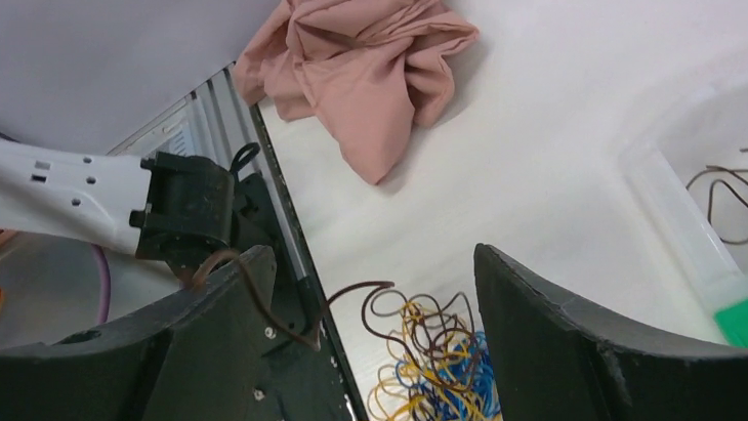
Going 570 millimetres along the direction the fingers point: short of the pink cloth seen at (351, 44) still? Return a boolean.
False
How far laterally do the gripper fingers have to travel to be aligned with the pink cloth, in millimeters? Reply in plain English.
25 millimetres left, more or less.
